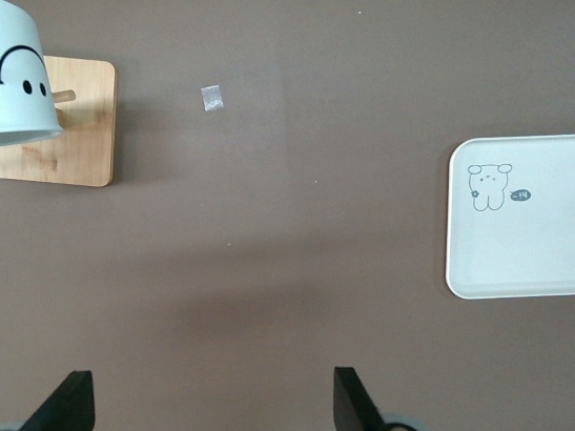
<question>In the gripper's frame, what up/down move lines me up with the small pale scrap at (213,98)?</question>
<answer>7.6 in up</answer>
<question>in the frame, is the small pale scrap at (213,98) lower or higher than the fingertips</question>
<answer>higher</answer>
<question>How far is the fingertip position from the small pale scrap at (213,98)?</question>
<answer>17.0 in</answer>
